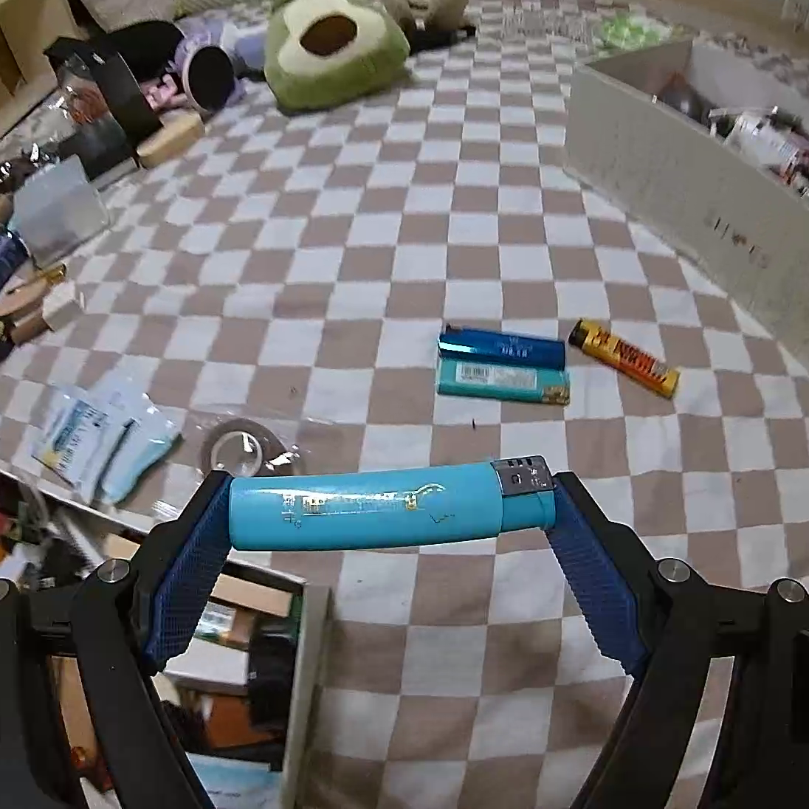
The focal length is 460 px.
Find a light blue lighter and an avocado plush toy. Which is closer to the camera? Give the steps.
Light blue lighter: pixel (383, 507), depth ≈ 10.4 cm
Avocado plush toy: pixel (335, 49), depth ≈ 41.7 cm
Depths: 10.4 < 41.7
Closer: light blue lighter
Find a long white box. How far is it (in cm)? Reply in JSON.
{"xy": [723, 226], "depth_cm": 27.0}
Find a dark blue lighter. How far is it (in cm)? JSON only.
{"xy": [501, 350], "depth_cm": 27.5}
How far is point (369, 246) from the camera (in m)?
0.34
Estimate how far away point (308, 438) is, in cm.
26.1
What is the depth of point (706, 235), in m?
0.29
